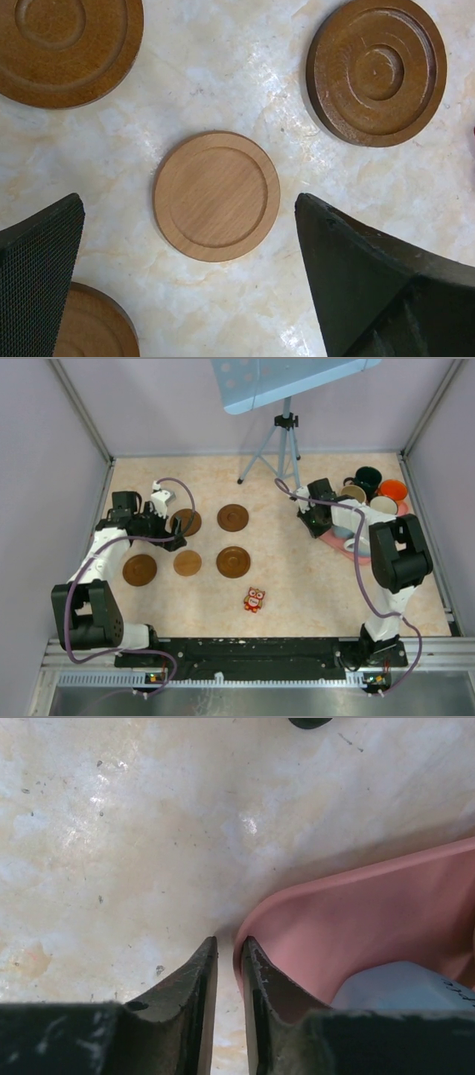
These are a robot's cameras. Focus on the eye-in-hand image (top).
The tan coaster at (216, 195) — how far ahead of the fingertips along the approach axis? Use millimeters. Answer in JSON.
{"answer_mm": 60}
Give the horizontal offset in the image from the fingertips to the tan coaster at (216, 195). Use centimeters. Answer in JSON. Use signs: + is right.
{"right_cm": 1.9}
